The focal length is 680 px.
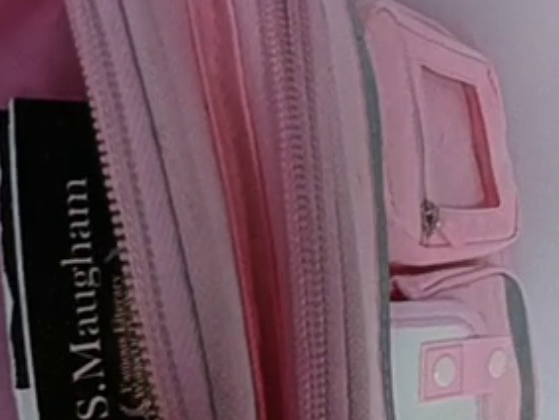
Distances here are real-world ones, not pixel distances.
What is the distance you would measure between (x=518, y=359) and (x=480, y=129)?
0.381ft

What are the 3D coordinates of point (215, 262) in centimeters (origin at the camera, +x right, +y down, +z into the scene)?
(-0.8, 0.7, 8.8)

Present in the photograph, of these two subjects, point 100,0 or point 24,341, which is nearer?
point 100,0

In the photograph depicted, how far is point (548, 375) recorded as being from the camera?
1.781 ft

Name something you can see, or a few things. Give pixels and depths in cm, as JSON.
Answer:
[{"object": "black paperback", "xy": [70, 337], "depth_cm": 15.9}]

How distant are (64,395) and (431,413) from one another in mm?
160

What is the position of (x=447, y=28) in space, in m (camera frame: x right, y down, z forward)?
(0.107, -0.114, 0.416)

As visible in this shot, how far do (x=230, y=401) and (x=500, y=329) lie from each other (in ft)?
0.782

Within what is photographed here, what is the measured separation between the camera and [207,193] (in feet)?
0.294

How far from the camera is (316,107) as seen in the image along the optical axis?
0.100 metres

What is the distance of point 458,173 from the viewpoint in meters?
0.312

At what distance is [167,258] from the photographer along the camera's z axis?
0.086 m

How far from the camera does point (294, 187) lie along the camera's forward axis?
98 mm

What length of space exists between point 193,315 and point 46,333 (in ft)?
0.278

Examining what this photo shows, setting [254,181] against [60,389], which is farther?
[60,389]

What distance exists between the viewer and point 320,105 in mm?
100

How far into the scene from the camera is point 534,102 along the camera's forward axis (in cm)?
41.4
